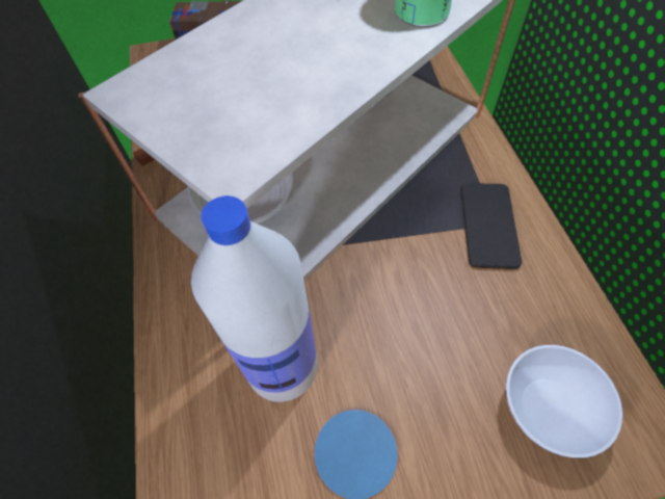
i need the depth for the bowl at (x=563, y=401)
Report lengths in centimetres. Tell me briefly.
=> About 53 cm.
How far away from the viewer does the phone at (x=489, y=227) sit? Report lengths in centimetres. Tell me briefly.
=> Estimated at 65 cm.
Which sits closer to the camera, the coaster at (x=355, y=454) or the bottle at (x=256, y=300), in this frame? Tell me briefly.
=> Going with the bottle.
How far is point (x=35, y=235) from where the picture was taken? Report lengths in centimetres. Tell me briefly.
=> Depth: 64 cm.
